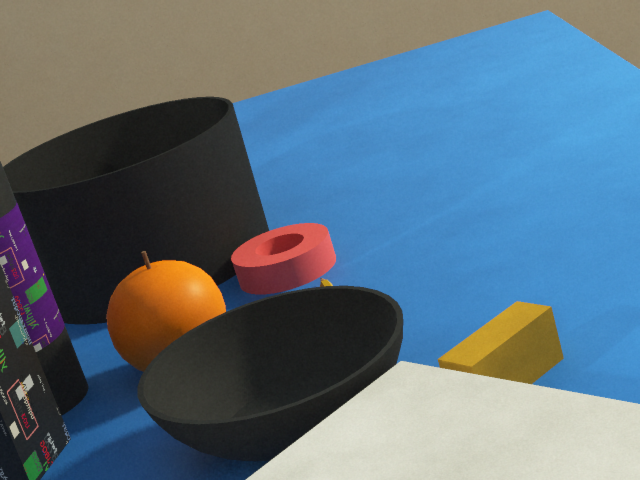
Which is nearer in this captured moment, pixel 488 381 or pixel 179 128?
pixel 488 381

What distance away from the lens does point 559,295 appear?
637mm

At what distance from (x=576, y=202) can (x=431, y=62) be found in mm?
472

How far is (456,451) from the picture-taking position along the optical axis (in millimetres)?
454

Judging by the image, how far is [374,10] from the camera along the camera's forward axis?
3203mm

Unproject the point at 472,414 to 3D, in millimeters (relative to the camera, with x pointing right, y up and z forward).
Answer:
(59, -68, 476)

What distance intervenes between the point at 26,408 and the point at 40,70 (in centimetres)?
286.5

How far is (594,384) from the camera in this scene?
1.785ft

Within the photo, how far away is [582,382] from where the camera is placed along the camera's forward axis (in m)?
0.549

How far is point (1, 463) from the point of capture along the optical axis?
599 millimetres

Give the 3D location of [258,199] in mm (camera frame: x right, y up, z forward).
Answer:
(-42, 28, 838)

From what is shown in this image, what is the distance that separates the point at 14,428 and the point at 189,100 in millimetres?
352

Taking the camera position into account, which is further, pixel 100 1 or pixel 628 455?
pixel 100 1

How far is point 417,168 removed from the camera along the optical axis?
2.954 ft

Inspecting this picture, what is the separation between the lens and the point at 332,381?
23.97 inches

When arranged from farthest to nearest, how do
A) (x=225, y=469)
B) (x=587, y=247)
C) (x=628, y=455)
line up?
(x=587, y=247)
(x=225, y=469)
(x=628, y=455)

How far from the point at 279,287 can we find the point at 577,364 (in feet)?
0.773
